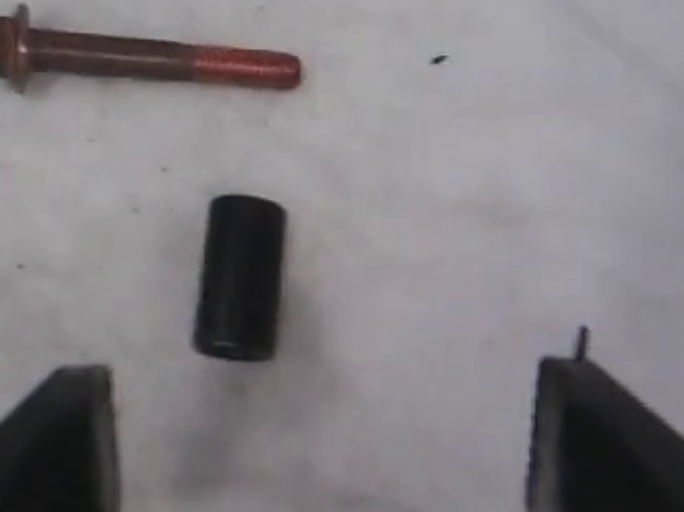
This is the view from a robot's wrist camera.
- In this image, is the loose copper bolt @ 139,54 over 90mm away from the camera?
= Yes.
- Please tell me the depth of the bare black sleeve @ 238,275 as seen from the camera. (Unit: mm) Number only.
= 217
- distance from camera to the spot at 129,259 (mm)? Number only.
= 226
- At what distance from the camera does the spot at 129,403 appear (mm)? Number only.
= 218
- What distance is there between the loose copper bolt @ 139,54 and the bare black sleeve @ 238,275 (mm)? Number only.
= 58
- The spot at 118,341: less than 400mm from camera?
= Yes.
